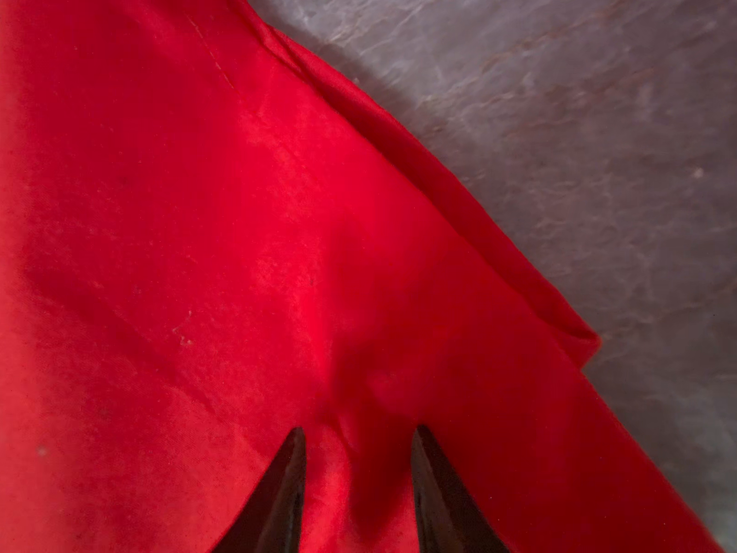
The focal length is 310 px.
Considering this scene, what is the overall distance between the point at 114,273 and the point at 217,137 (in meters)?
0.054

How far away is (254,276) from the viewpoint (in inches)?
4.09

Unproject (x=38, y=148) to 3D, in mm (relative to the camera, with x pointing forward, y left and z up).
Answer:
(96, 109, 40)

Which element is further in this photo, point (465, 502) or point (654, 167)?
point (654, 167)

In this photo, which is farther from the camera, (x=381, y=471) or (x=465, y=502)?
(x=381, y=471)

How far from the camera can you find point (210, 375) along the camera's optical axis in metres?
0.104

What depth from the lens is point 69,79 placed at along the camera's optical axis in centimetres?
9.6

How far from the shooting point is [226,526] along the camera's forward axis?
10.6 centimetres

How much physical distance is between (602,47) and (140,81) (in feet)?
0.491

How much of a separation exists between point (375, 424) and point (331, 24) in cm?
13.9

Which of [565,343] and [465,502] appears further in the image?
[565,343]

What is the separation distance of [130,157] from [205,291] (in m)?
0.048

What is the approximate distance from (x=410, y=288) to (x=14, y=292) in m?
0.131

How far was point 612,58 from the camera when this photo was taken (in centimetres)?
9.9

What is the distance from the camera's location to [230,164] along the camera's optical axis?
4.03 inches

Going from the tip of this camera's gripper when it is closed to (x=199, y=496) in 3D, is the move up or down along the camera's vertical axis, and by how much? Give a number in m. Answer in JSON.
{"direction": "down", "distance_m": 0.022}

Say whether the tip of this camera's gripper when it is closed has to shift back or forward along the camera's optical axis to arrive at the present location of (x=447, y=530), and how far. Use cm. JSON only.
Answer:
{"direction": "back", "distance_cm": 3.2}

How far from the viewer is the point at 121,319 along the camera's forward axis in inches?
3.91

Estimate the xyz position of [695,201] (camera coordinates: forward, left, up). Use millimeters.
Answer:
(94, -94, 20)

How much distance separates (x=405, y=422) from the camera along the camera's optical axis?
10.1 centimetres

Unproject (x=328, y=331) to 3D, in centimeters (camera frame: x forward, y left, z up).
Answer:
(10.4, 1.4, -1.7)

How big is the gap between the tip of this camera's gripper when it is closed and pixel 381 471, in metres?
0.015

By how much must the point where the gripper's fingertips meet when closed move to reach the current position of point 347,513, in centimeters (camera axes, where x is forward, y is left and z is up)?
(0.7, 0.1, -2.4)

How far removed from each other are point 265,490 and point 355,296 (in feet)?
0.179

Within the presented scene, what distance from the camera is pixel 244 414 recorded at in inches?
4.15
